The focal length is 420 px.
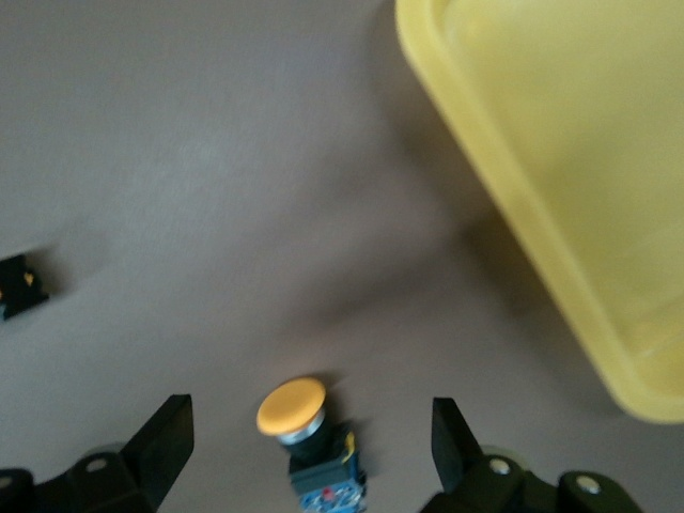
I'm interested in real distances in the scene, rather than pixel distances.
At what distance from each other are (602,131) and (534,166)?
0.117ft

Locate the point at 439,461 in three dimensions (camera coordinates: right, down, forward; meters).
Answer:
(0.031, 0.067, 0.135)

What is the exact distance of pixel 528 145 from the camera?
0.671ft

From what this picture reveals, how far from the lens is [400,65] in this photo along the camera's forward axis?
19.8 centimetres

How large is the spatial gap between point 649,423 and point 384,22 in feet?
0.88

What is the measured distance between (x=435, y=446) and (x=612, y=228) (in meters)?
0.15

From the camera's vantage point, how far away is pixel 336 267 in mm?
224

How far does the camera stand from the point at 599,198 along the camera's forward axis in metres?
0.21

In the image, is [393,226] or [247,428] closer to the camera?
[393,226]

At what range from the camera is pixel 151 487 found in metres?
0.12

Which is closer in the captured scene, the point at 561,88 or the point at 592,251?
the point at 561,88

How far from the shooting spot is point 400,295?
22.7 centimetres

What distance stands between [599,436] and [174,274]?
0.873 feet

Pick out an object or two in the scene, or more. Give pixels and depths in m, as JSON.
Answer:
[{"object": "button", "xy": [305, 423], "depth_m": 0.217}]

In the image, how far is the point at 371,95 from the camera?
0.660 feet

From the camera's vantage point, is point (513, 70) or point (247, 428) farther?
point (247, 428)

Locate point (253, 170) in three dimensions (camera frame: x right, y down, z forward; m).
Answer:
(-0.047, -0.045, 0.212)

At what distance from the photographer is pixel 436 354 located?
0.773 feet
